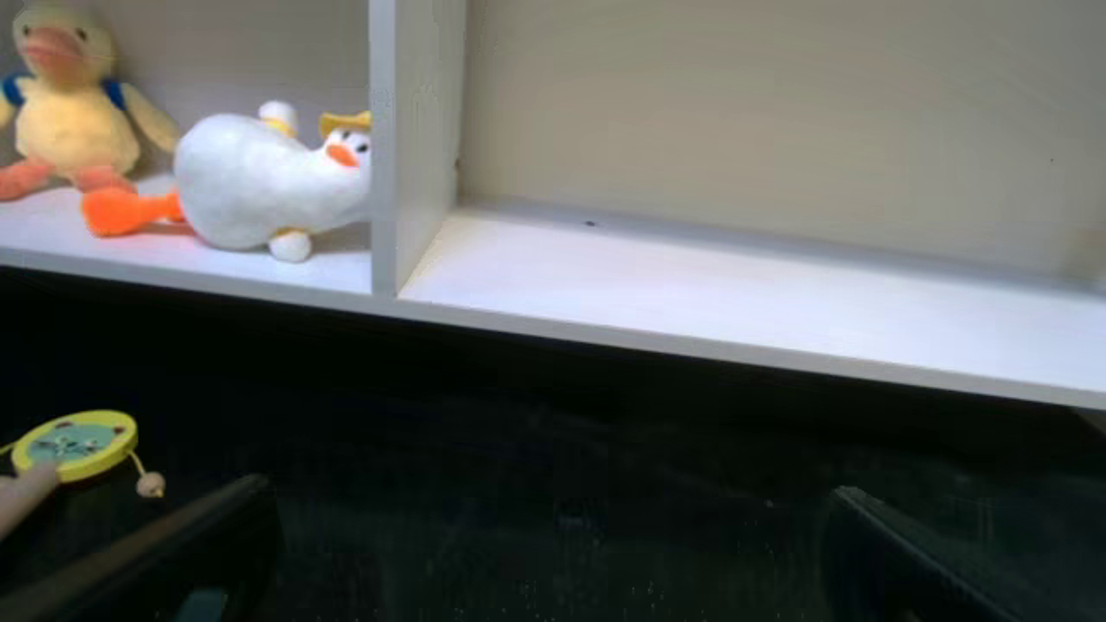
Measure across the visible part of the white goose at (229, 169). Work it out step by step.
Real span ≈ 7.5 cm
Opposite edges: (220, 248), (236, 116)
Apparent span = √((236 - 220)² + (248 - 116)²) = 133 px
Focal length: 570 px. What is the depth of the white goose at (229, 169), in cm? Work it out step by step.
Depth = focal length × real span / apparent span = 570 × 7.5 / 133 = 32.1 cm
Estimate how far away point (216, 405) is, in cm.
34.4
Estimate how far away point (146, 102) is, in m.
0.41
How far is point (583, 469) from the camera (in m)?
0.34
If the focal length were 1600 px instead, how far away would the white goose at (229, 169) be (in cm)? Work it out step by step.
Depth = focal length × real span / apparent span = 1600 × 7.5 / 133 = 90.2 cm
